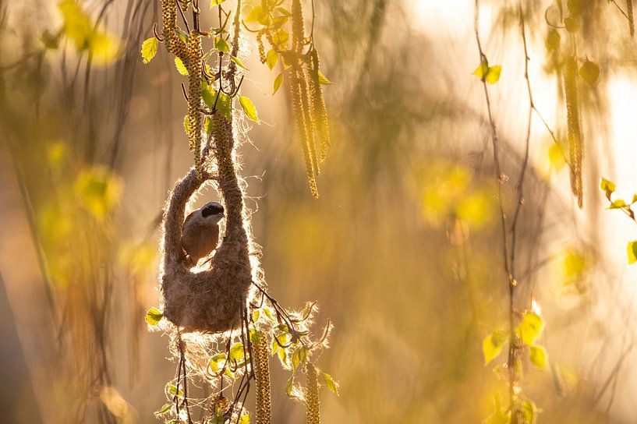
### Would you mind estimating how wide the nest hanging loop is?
about 6.8 cm

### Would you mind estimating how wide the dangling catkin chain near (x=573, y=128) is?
about 0.8 cm

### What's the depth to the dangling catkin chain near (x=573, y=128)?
about 71.3 cm

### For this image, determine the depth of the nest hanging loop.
about 74.5 cm

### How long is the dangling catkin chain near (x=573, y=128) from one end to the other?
about 11.2 cm

